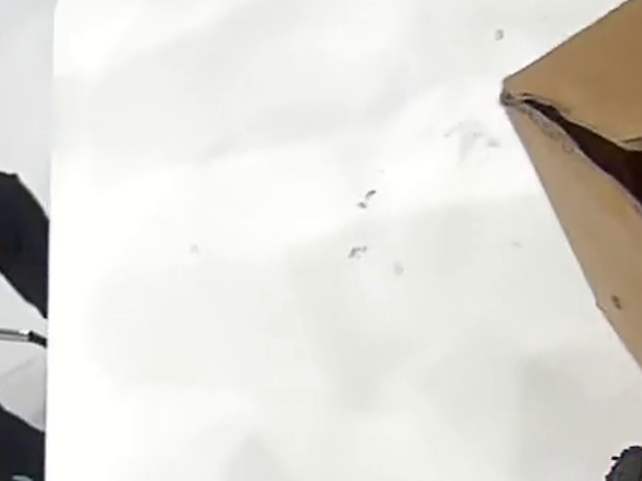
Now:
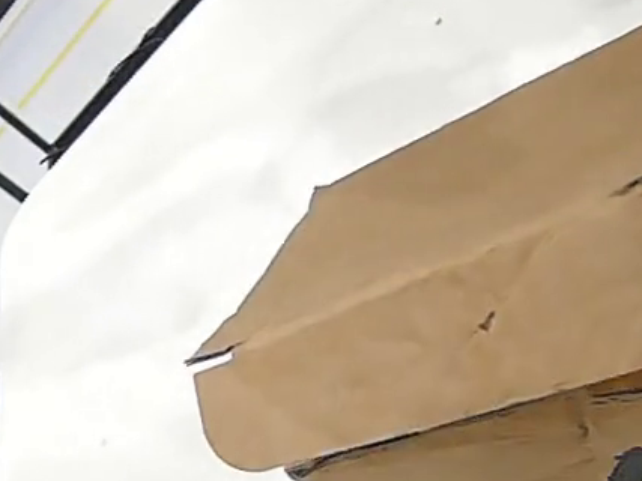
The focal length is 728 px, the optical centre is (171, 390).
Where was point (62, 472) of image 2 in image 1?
[124, 287]
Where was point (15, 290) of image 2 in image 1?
[63, 72]
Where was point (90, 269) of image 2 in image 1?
[164, 51]
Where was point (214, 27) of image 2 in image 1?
out of view
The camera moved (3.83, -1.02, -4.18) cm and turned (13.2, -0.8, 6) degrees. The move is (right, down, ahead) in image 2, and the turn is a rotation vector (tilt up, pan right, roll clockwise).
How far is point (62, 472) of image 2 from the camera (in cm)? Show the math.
Match in image 1: (124, 287)
Lens distortion: small
Without the rotation = (124, 287) rotated by (-13.2, 0.8, -6) degrees = (133, 460)
Parallax in x = 133 − 62 = 71 px
Pixels from centre = 133 − 171 = -38 px
Depth = (focal length × move right − pixels from centre × move ahead) ÷ parallax = (728 × 3.83 − (-38) × (-4.18)) ÷ 71 = (2788.24 − 158.84) ÷ 71 = 2629.4 ÷ 71 = 37.0 cm
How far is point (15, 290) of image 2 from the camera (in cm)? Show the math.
Match in image 1: (63, 72)
Lens distortion: small
Without the rotation = (63, 72) rotated by (-13.2, 0.8, -6) degrees = (58, 268)
Parallax in x = 58 − 15 = 43 px
Pixels from centre = 58 − 171 = -113 px
Depth = (focal length × move right − pixels from centre × move ahead) ÷ parallax = (728 × 3.83 − (-113) × (-4.18)) ÷ 43 = (2788.24 − 472.34) ÷ 43 = 2315.9 ÷ 43 = 53.9 cm
